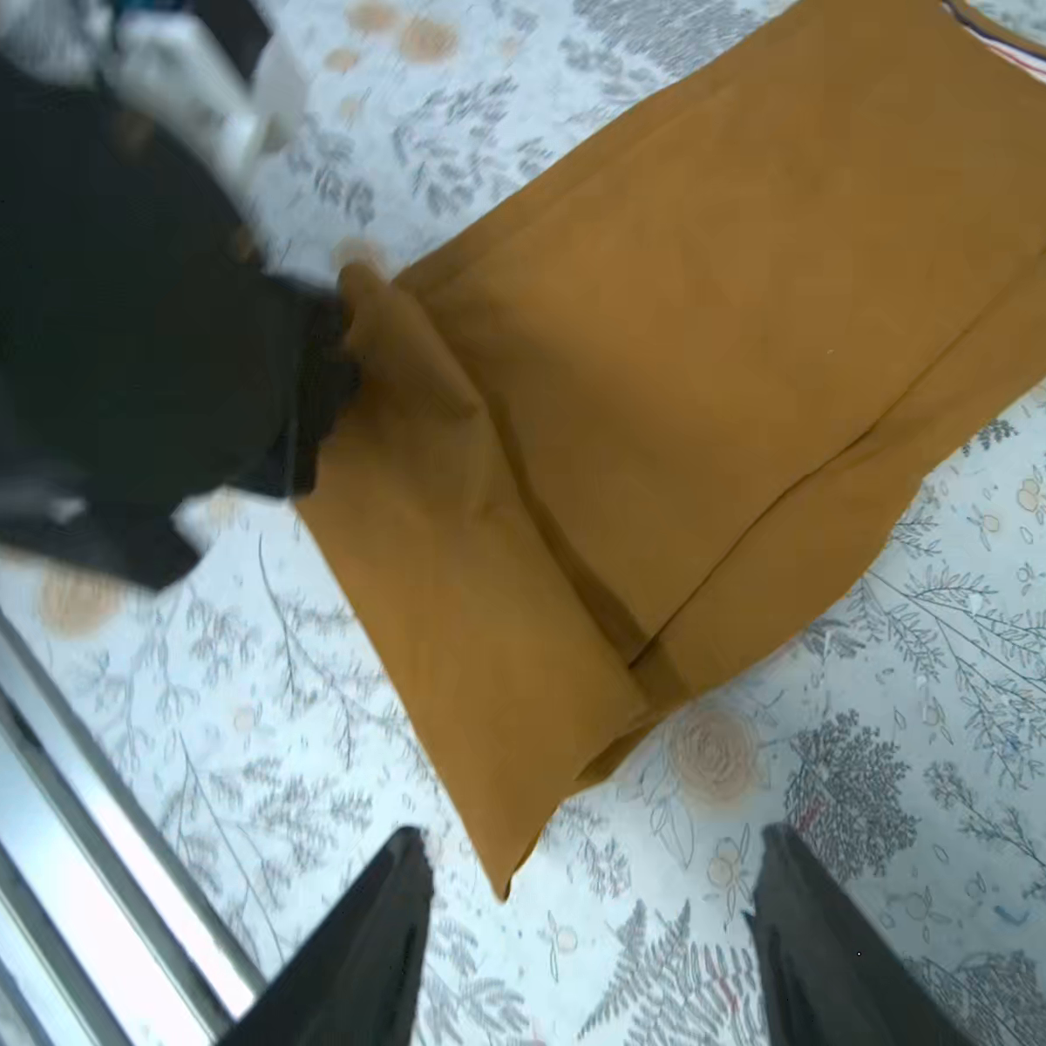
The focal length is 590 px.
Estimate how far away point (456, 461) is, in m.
0.255
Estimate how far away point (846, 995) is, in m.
0.064
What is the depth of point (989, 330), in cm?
29.3
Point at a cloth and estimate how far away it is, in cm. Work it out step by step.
Pixel: (679, 372)
Edge pixels: (368, 633), (1026, 44)
Size in pixels = √((1026 − 368)² + (633 − 44)²) = 883 px
True size ≈ 46.9 cm
Depth = focal length × true size ÷ size in pixels = 590 × 46.9 ÷ 883 = 31.3 cm
